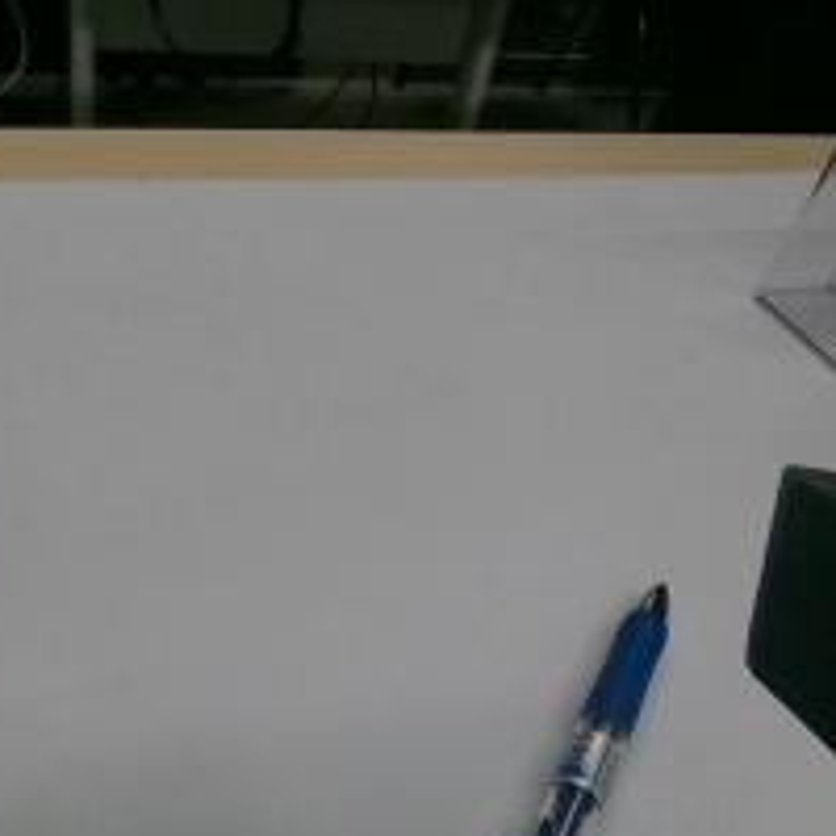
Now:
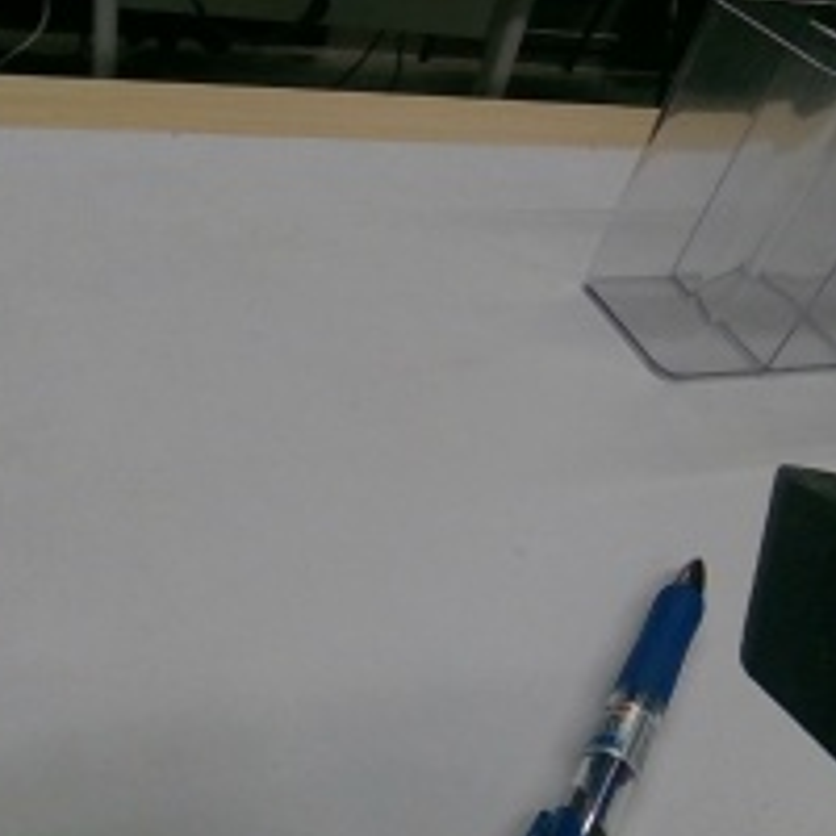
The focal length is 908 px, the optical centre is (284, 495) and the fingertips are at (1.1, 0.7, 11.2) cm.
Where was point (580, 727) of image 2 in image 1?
[547, 756]
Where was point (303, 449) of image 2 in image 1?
[274, 488]
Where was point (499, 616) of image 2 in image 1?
[467, 648]
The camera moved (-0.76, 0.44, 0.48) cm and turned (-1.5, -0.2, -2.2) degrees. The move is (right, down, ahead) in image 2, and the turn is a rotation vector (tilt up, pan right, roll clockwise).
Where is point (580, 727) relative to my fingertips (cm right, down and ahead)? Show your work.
Same point in image 1: (547, 756)
Lens distortion: small
With the camera's turn undone = (547, 756) rotated by (1.5, 0.2, 2.2) degrees = (539, 741)
Shift in x = 539 − 580 = -41 px
Pixels from centre = 539 − 284 = 255 px
Depth = (focal length × move right − pixels from centre × move ahead) / shift = (908 × (-0.76) − 255 × 0.48) / (-41) = (-690.08 − 122.4) / (-41) = -812.48 / (-41) = 19.8 cm
Right of the camera = (x − centre x) × depth / focal length = (580 − 284) × 19.8 / 908 = 6.5 cm
Down from the camera = (y − centre y) × depth / focal length = (727 − 495) × 19.8 / 908 = 5.1 cm
Offset = (right, down, depth) − fingertips = (6.5, 5.1, 19.8) − (1.1, 0.7, 11.2) = (5.4, 4.4, 8.6) cm
Would the fingertips close on that exact spot? no
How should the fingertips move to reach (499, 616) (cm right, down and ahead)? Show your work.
Same point in image 1: (467, 648)
Lens distortion: small
With the camera's turn undone = (467, 648) rotated by (1.5, 0.2, 2.2) degrees = (464, 631)
Shift in x = 464 − 499 = -35 px
Pixels from centre = 464 − 284 = 180 px
Depth = (focal length × move right − pixels from centre × move ahead) / shift = (908 × (-0.76) − 180 × 0.48) / (-35) = (-690.08 − 86.4) / (-35) = -776.48 / (-35) = 22.2 cm
Right of the camera = (x − centre x) × depth / focal length = (499 − 284) × 22.2 / 908 = 5.3 cm
Down from the camera = (y − centre y) × depth / focal length = (616 − 495) × 22.2 / 908 = 3.0 cm
Offset = (right, down, depth) − fingertips = (5.3, 3.0, 22.2) − (1.1, 0.7, 11.2) = (4.2, 2.3, 11.0) cm
Would the fingertips close on that exact spot? no
